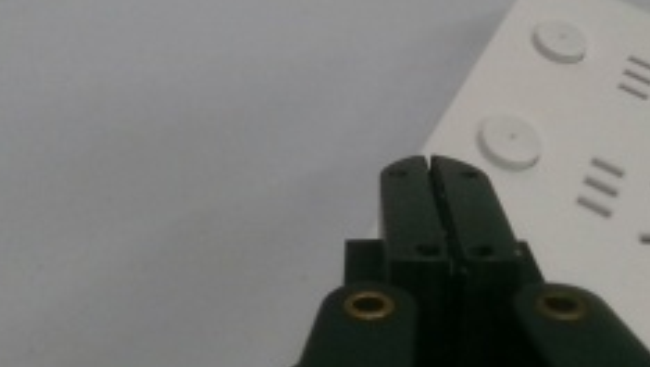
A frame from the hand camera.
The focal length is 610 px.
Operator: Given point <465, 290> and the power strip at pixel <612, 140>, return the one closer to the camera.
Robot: point <465, 290>
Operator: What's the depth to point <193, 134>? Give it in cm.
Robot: approximately 17 centimetres
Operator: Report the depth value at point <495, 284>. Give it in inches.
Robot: approximately 3 inches
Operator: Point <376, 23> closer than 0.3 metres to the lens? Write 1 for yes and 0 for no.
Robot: 1
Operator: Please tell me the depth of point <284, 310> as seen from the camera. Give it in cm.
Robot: approximately 14 centimetres
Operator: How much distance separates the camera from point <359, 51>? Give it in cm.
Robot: approximately 19 centimetres
